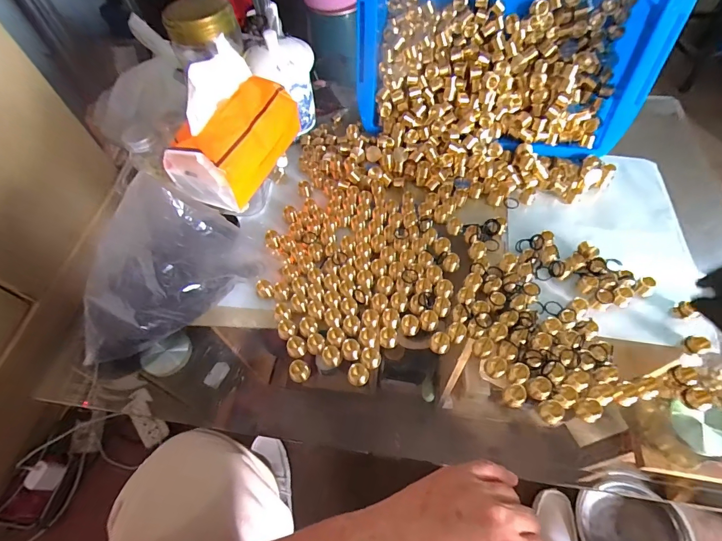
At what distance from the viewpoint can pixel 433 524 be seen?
0.245m

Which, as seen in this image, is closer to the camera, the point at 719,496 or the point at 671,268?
the point at 671,268

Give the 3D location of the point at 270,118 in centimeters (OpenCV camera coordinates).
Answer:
(-10.7, -17.9, 43.7)

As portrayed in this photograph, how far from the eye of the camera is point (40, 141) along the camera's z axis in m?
0.700

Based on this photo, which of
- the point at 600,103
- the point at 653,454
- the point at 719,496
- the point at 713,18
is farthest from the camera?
the point at 713,18

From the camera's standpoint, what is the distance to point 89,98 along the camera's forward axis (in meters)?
0.918

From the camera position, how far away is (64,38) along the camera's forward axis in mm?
900

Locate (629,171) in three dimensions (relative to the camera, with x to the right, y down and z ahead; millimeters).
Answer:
(378, -139, 521)

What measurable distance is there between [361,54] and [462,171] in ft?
0.682

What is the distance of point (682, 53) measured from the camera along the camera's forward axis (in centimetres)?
128.4

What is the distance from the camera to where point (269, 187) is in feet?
1.727

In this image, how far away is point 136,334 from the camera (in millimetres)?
379

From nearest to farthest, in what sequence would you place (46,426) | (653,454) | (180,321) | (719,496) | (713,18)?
(180,321) < (653,454) < (719,496) < (46,426) < (713,18)

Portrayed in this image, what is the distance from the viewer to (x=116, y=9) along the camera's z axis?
1.281 meters

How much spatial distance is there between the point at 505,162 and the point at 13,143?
2.637ft

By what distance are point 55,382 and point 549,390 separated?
3.217ft

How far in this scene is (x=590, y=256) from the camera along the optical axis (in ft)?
1.442

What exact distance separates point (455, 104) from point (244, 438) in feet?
2.369

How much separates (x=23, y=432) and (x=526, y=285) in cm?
95.6

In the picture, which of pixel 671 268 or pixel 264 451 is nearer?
pixel 671 268

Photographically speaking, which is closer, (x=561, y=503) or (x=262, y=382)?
(x=561, y=503)

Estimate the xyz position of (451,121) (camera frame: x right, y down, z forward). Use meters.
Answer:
(0.128, -0.211, 0.526)

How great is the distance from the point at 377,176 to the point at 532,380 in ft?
1.050
